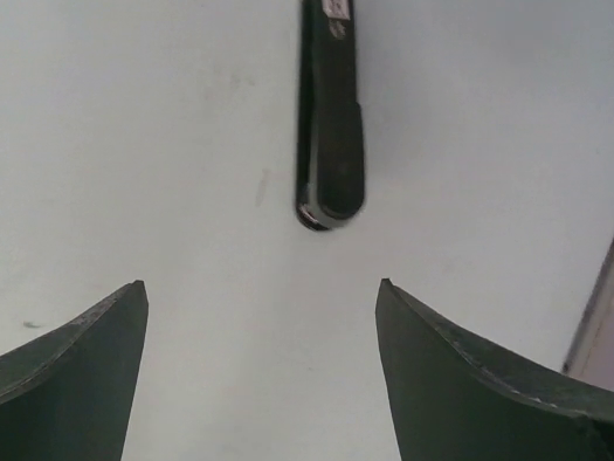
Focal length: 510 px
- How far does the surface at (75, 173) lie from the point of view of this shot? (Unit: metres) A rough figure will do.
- 0.32 m
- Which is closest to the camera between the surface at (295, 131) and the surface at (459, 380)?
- the surface at (459, 380)
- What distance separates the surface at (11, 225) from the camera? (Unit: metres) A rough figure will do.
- 0.32 m
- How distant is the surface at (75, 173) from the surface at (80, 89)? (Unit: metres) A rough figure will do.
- 0.05 m
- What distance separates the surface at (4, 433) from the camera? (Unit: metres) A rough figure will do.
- 0.06 m
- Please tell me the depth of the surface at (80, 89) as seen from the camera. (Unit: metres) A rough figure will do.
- 0.32 m
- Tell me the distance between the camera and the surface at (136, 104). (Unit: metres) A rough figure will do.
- 0.32 m
